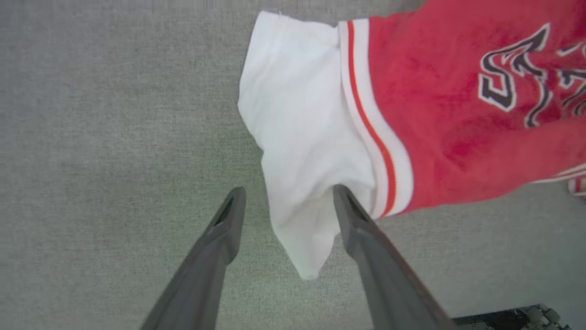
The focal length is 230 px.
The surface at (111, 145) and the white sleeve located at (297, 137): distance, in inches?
From the surface at (111, 145) to the white sleeve located at (297, 137) it is 4.6 in.
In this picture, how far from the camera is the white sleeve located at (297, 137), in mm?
Relative to the camera, the white sleeve located at (297, 137) sits at a depth of 134 mm.
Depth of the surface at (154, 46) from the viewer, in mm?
The surface at (154, 46) sits 139 mm from the camera.
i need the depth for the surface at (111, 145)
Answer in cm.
The surface at (111, 145) lies at roughly 13.9 cm from the camera.
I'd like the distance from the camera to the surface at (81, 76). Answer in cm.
The estimated depth of the surface at (81, 76) from the camera is 13.7 cm.
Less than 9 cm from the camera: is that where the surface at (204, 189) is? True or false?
False
